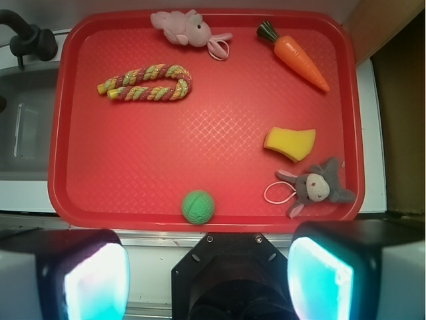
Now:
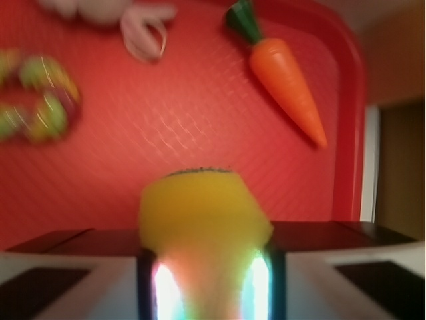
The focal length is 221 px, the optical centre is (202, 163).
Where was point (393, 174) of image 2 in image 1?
[386, 105]
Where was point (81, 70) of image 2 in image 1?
[189, 69]
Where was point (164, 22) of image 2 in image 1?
[226, 41]
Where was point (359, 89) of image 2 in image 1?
[348, 54]
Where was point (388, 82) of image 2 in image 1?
[364, 45]
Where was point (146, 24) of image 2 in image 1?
[218, 43]
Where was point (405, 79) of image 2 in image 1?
[371, 40]
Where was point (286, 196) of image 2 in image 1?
[308, 124]
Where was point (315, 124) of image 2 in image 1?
[320, 78]
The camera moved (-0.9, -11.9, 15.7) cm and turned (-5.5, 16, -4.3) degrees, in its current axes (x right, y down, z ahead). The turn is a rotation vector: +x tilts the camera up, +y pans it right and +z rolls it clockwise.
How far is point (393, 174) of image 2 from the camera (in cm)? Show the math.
Same point in image 1: (386, 105)
Lens distortion: too large to triangulate
Depth by eye ≈ 22.3 cm
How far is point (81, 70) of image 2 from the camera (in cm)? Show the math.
Same point in image 1: (189, 69)
Lens distortion: too large to triangulate
Depth by eye ≈ 16.7 cm
